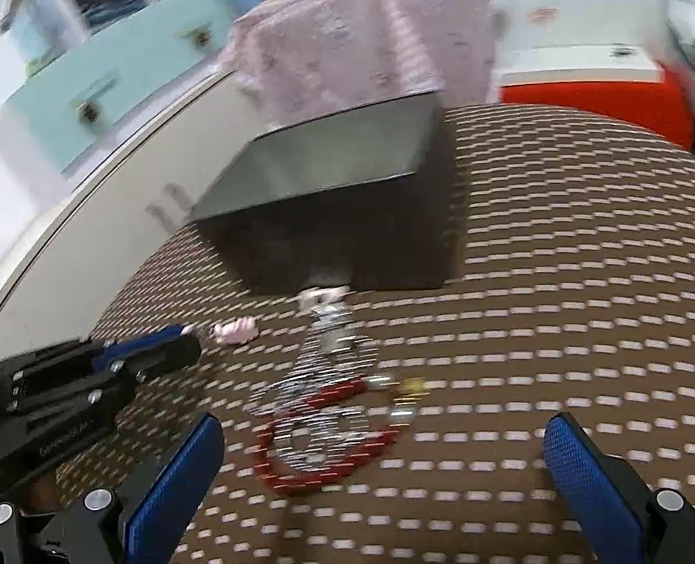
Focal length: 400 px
Question: Tell me by how much the point at 204,15 is farther from the camera than the charm near 235,329.
Answer: The front-to-back separation from the charm near 235,329 back to the point at 204,15 is 71.3cm.

Question: Tell me by how much the point at 107,166 is farther from the camera than the point at 526,194.
Answer: The front-to-back separation from the point at 526,194 back to the point at 107,166 is 50.9cm.

Question: Tell me by how much the point at 142,10 is farther from the camera than the point at 418,440.
Answer: The front-to-back separation from the point at 418,440 back to the point at 142,10 is 63.9cm.

Question: Check which of the point at 533,315 and the point at 672,29 is farther from the camera.
Answer: In this photo, of the point at 533,315 and the point at 672,29, the more distant one is the point at 672,29.

Question: How far off is the point at 204,15 from the point at 107,166?
Answer: The estimated distance from the point at 204,15 to the point at 107,166 is 58.2cm.

